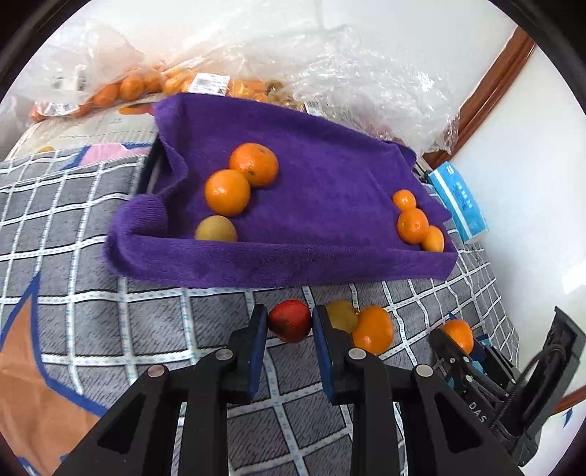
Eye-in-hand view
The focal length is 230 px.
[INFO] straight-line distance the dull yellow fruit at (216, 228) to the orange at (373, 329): 0.12 m
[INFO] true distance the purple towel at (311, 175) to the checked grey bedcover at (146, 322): 0.20 m
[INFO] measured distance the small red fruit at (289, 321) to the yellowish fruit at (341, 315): 0.04 m
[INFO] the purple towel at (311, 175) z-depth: 0.23 m
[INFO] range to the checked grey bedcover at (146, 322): 0.11 m
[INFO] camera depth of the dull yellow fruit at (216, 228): 0.13 m
